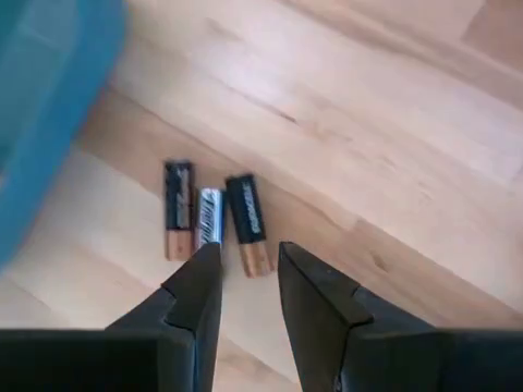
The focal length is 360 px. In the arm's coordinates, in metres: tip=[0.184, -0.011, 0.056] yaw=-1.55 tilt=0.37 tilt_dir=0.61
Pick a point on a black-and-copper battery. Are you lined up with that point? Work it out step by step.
Black-and-copper battery: pixel (242, 190)
Spot straight below the gripper: (262, 232)
Error right in the image ~ -0.010 m
Error up in the image ~ 0.019 m
Image right, in the arm's axes = (cos(yaw), sin(yaw)) = (cos(-1.55), sin(-1.55)) = (0.021, -1.000)
Image up, in the arm's axes = (-sin(yaw), cos(yaw)) = (1.000, 0.021)
Move = error right * image right + error up * image up = -0.010 * (0.021, -1.000) + 0.019 * (1.000, 0.021) = (0.019, 0.010) m
New position = tip + move = (0.184, -0.011) + (0.019, 0.010) = (0.203, -0.001) m
Distance to move = sqrt(0.019**2 + 0.010**2) = 0.021 m
Lined up (within 0.02 m)? 0.021 >= 0.02, so no
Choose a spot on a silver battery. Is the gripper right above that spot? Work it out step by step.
Silver battery: pixel (210, 196)
Spot straight below the gripper: (262, 232)
Error right in the image ~ -0.025 m
Error up in the image ~ 0.017 m
Image right, in the arm's axes = (cos(yaw), sin(yaw)) = (cos(-1.55), sin(-1.55)) = (0.021, -1.000)
Image up, in the arm's axes = (-sin(yaw), cos(yaw)) = (1.000, 0.021)
Move = error right * image right + error up * image up = -0.025 * (0.021, -1.000) + 0.017 * (1.000, 0.021) = (0.016, 0.025) m
New position = tip + move = (0.184, -0.011) + (0.016, 0.025) = (0.200, 0.014) m
Distance to move = sqrt(0.016**2 + 0.025**2) = 0.030 m
Lined up (within 0.02 m)? 0.030 >= 0.02, so no
